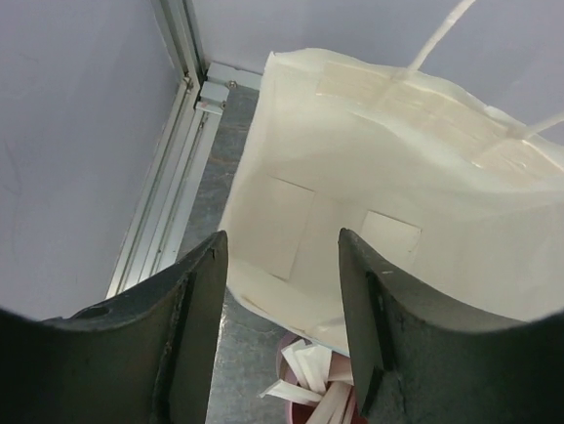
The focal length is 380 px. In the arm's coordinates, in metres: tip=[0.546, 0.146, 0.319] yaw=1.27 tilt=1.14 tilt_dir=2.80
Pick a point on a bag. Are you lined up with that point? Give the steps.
Bag: pixel (383, 152)
Going straight down, the gripper lands at: (264, 274)
Offset right in the picture ≈ 0.091 m
Offset up in the picture ≈ 0.088 m
Picture right, in the arm's axes = (cos(yaw), sin(yaw)) = (cos(1.27), sin(1.27)) = (0.296, 0.955)
Picture up, in the arm's axes = (-sin(yaw), cos(yaw)) = (-0.955, 0.296)
Move = offset right × picture right + offset up × picture up = 0.091 × (0.296, 0.955) + 0.088 × (-0.955, 0.296) = (-0.057, 0.113) m
New position = tip + move = (0.546, 0.146) + (-0.057, 0.113) = (0.489, 0.259) m
Length of the move = √((-0.057)² + 0.113²) = 0.127 m
Lined up (within 0.02 m)? 0.127 ≥ 0.02, so no
